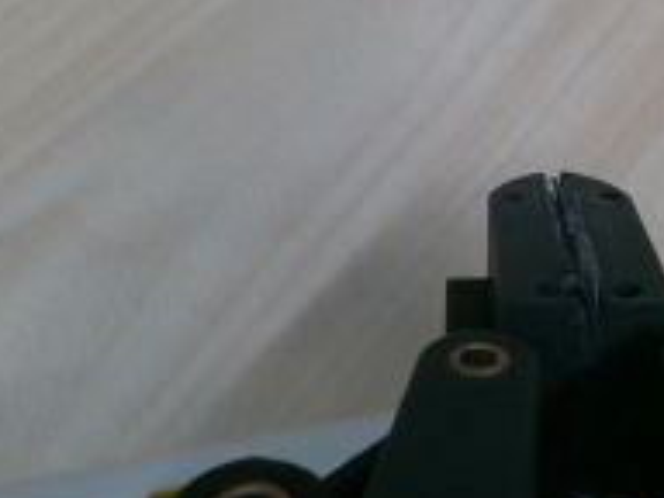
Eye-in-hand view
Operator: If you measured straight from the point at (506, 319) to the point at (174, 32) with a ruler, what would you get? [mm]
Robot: It's about 92 millimeters.
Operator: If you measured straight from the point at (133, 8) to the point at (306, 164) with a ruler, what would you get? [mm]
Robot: It's about 44 millimeters.
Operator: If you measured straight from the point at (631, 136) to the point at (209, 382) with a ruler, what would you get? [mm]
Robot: It's about 84 millimeters.
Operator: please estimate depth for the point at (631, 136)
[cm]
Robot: About 13.0 centimeters.
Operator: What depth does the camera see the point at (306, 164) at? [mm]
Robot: 134 millimeters, roughly.
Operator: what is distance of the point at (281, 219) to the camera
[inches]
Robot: I'd estimate 5.2 inches.
